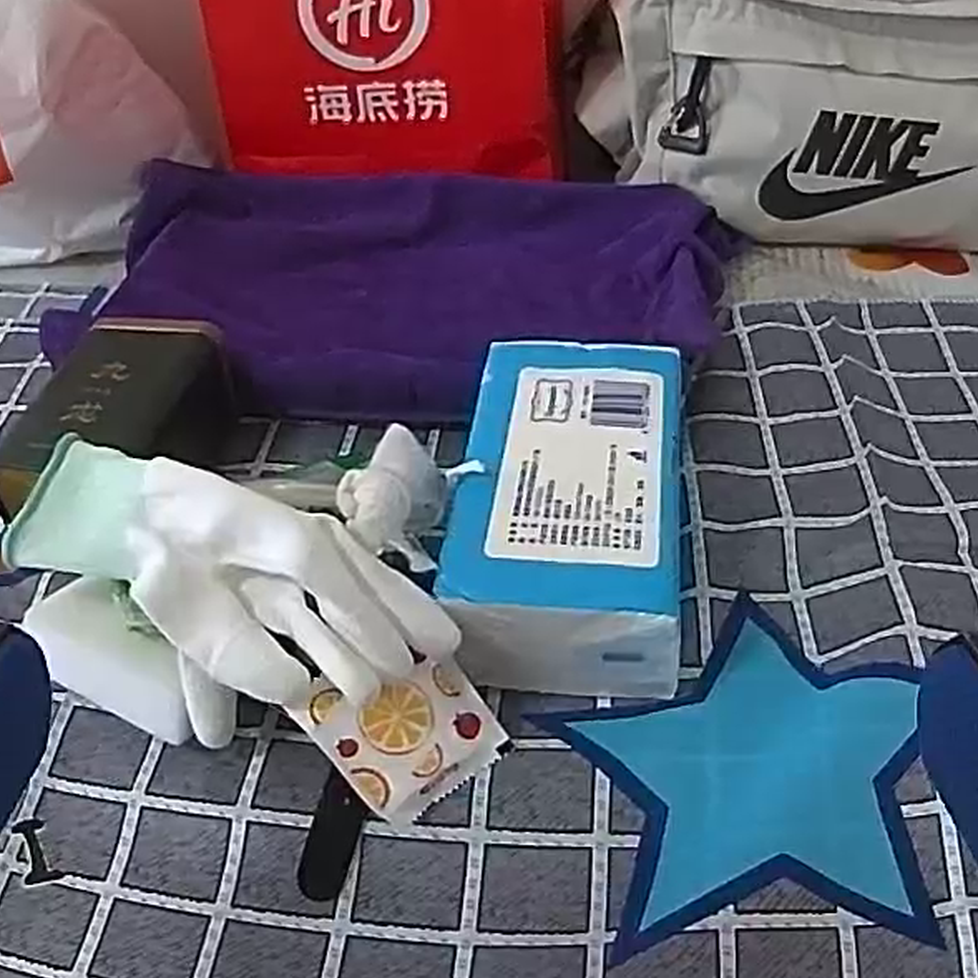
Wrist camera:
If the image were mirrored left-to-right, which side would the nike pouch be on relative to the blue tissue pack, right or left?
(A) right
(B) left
B

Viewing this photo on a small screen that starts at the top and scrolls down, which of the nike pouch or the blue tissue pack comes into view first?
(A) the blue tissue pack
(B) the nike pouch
B

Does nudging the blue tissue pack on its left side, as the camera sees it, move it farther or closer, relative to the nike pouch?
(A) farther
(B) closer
B

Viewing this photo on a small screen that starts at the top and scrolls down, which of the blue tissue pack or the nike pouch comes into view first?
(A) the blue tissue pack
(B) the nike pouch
B

